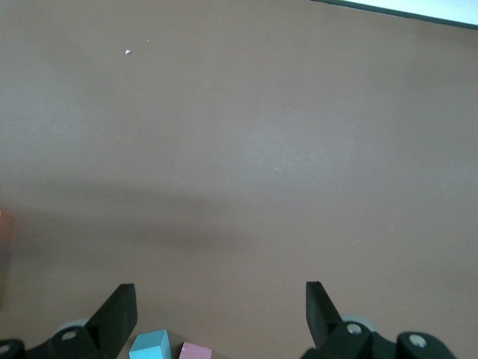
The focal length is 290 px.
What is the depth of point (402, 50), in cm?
57.3
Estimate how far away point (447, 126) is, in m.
0.579
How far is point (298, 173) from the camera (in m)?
0.578
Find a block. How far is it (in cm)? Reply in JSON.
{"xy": [150, 345], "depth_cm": 53.8}
